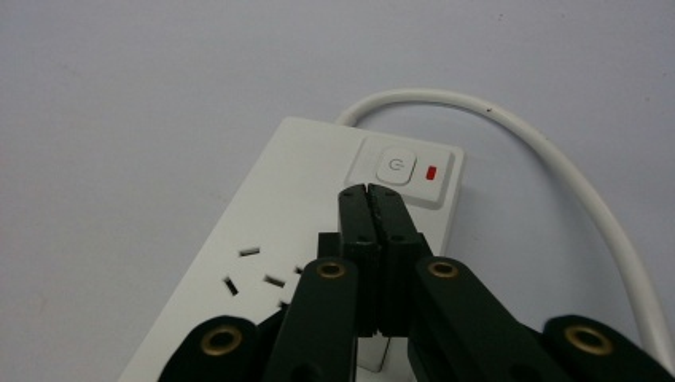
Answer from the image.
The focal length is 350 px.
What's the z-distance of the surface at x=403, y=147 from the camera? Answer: The camera is 14.3 centimeters from the surface at x=403, y=147.
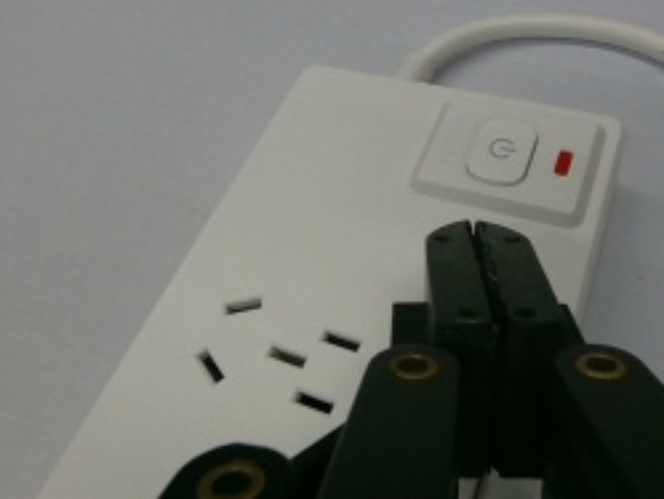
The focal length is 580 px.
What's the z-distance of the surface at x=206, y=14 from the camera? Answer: The camera is 22.1 centimeters from the surface at x=206, y=14.
